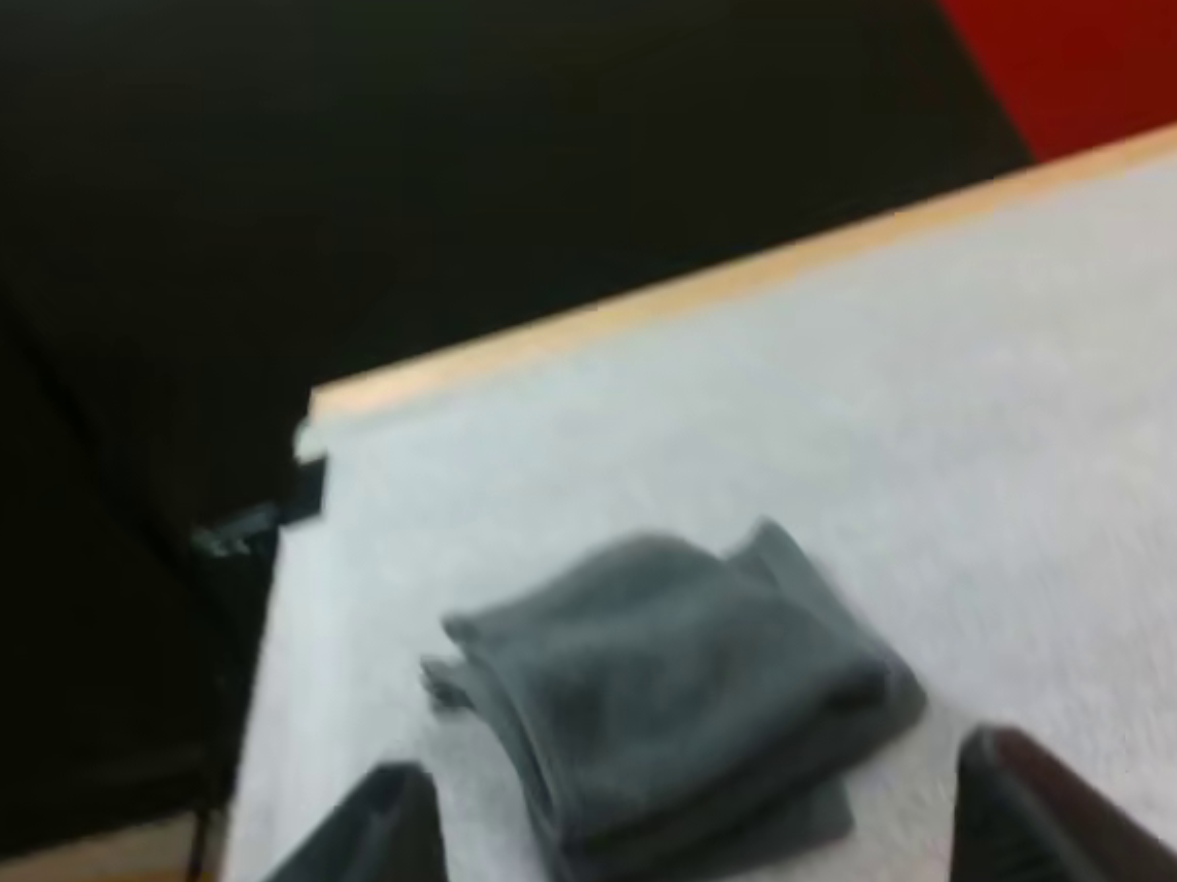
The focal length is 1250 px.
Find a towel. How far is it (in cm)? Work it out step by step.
Position in the image: (677, 697)
Edge pixels: (519, 780), (867, 629)
Size in the image = sqrt((867 - 519)^2 + (780 - 629)^2) = 379 px
Physical size ≈ 15.7 cm
Distance = focal length * physical size / size in the image = 1250 * 15.7 / 379 = 51.8 cm
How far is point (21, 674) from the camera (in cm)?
132.3
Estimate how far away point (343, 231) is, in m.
1.038
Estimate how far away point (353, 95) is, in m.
0.972
